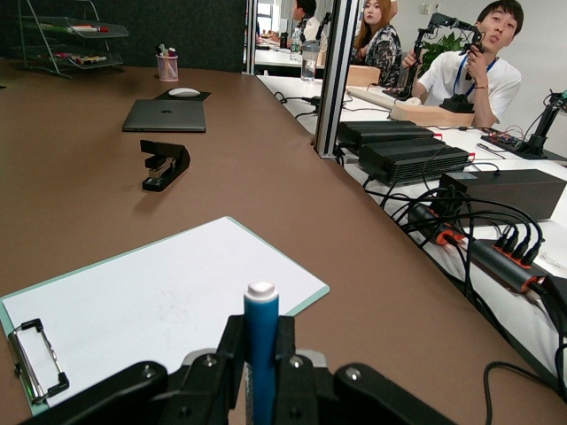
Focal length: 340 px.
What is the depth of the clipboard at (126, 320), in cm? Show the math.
Actual span ≈ 30.0 cm
Edge pixels: (29, 355), (292, 261)
Span in the image = sqrt((292 - 29)^2 + (355 - 261)^2) = 279 px
Depth = focal length * actual span / span in the image = 340 * 30.0 / 279 = 36.6 cm
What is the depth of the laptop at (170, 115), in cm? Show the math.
Actual span ≈ 21.2 cm
Edge pixels: (128, 115), (204, 115)
Span in the image = 204 - 128 = 76 px
Depth = focal length * actual span / span in the image = 340 * 21.2 / 76 = 94.8 cm
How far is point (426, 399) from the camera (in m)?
0.316
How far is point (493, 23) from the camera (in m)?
1.600
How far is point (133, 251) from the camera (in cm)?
46.2
